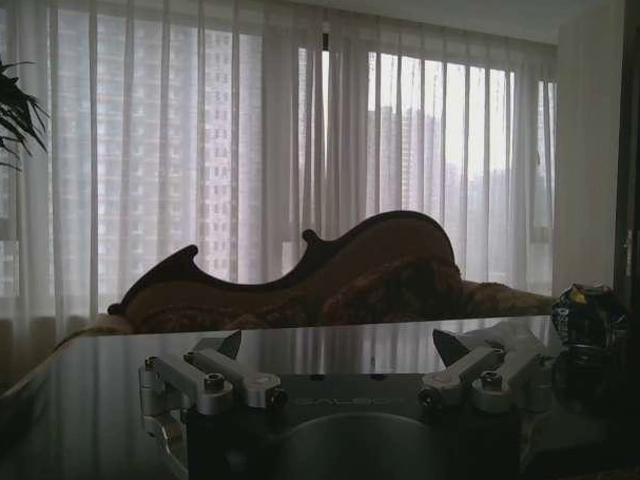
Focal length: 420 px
the spot at pixel (482, 139) depth estimate: 2.99 m.
the spot at pixel (499, 272) depth estimate: 3.05 m.
the spot at pixel (375, 57) depth estimate: 2.75 m.
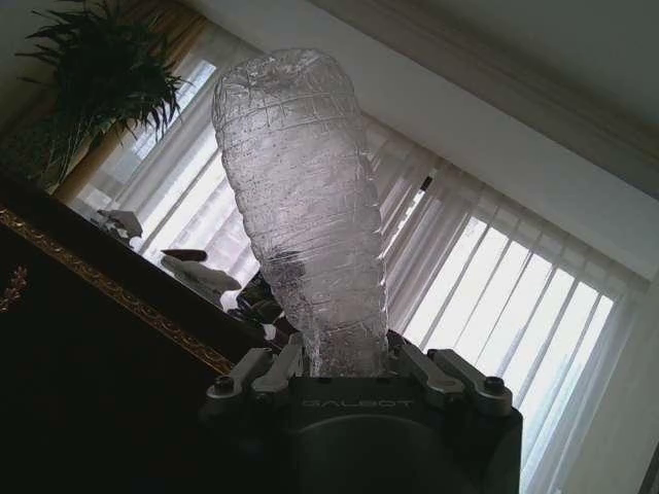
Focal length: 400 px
the spot at pixel (378, 122) depth estimate: 2.88 m.
the spot at pixel (191, 153) depth estimate: 2.79 m.
the spot at pixel (421, 290) depth estimate: 2.67 m.
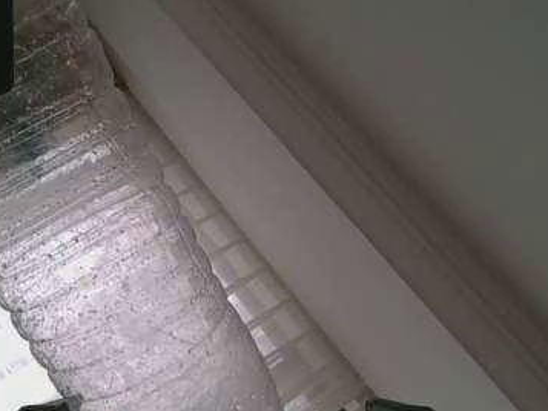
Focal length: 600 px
the spot at pixel (255, 92) depth estimate: 2.36 m.
the spot at pixel (297, 296) depth estimate: 2.79 m.
the spot at pixel (122, 63) depth estimate: 3.03 m.
